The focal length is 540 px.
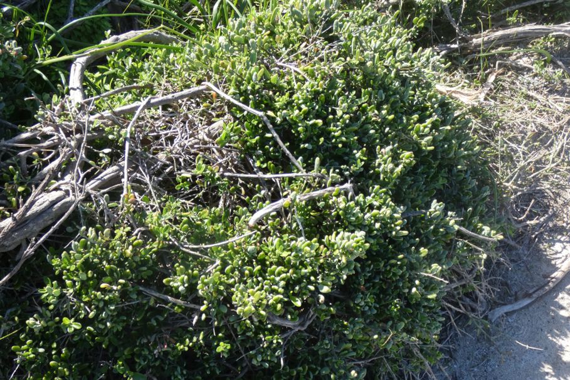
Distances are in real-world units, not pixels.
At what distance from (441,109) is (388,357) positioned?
49.2 inches

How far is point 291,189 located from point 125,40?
1.39 m

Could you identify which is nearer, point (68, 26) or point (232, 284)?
point (232, 284)

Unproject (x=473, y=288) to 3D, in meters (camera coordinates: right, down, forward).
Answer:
(1.00, 0.52, 2.87)

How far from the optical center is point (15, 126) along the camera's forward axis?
8.61 ft

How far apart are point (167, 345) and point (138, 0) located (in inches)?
85.7

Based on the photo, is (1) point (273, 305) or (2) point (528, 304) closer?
(1) point (273, 305)

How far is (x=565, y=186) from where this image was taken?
341cm

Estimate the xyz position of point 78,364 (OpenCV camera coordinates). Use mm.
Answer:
(-808, 684, 2113)

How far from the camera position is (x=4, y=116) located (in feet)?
8.79

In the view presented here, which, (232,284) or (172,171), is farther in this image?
(172,171)

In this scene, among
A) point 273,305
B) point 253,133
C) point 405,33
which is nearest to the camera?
point 273,305

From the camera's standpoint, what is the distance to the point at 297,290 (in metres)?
2.12

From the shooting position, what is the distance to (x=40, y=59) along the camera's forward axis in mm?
2832

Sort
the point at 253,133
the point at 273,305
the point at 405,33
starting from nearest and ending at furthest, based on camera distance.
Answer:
the point at 273,305 → the point at 253,133 → the point at 405,33

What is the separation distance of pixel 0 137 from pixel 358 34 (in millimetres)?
1795

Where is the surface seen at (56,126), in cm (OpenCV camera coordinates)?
(-100, -28, 237)

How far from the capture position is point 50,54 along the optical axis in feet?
10.1

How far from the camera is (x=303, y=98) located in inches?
93.4

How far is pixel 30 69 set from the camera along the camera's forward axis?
2846 mm

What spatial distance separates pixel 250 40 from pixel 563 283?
2.28m

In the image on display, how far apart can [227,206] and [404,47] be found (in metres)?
1.18

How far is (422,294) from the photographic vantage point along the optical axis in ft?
7.64
